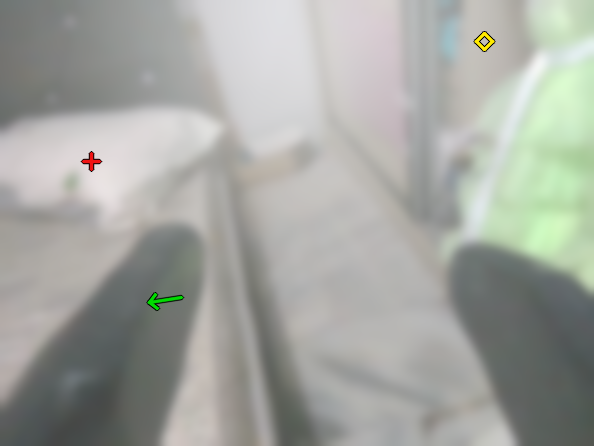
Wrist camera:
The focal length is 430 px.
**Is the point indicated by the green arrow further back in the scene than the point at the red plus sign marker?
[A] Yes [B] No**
B

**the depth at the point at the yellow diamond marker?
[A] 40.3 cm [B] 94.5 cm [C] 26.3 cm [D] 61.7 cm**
B

